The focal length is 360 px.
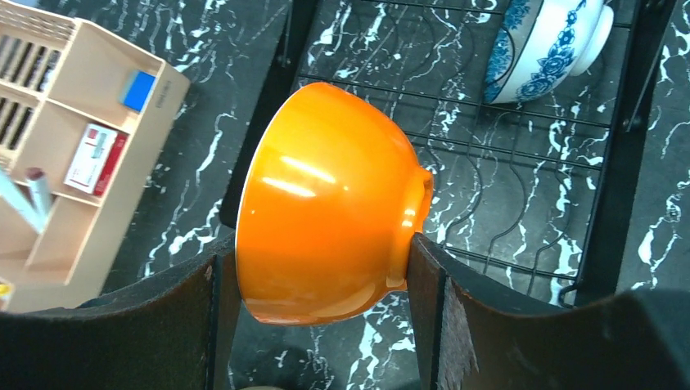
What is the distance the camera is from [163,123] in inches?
15.21

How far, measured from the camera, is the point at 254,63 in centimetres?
39.0

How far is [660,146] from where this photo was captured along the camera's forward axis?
11.49 inches

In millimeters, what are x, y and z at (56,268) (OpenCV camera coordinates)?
(-293, 75, 355)

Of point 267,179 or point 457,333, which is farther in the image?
point 267,179

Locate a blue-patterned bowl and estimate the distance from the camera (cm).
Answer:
[542,38], 21.9 cm

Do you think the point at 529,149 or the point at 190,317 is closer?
the point at 190,317

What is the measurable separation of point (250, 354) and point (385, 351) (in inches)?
5.02

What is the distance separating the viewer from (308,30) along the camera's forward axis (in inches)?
13.56

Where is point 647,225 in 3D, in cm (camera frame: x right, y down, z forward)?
(24.5, 2.5, 28.3)

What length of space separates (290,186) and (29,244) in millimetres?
384

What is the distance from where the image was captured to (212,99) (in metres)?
0.394

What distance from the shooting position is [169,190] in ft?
1.261

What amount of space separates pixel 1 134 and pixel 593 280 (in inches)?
25.72

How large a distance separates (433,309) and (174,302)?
0.068 meters

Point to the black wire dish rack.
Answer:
[505, 169]

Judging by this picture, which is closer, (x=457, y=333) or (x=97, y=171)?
(x=457, y=333)

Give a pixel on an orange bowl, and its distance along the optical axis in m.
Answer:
[324, 203], 0.122 m

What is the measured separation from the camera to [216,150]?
380 mm

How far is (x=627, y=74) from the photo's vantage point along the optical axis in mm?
283
